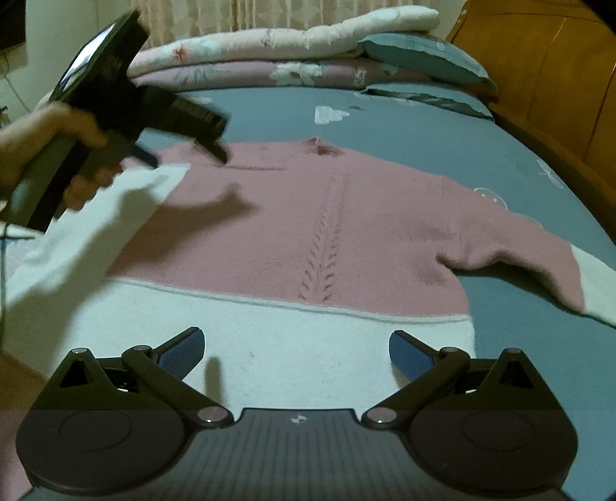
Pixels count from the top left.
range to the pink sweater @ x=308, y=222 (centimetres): 23.9
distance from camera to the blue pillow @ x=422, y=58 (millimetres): 616
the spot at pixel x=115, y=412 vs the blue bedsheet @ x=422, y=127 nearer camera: spot at pixel x=115, y=412
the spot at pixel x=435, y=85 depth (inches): 26.8
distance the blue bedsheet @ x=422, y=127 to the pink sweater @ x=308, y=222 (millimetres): 417
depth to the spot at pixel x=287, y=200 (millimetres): 265
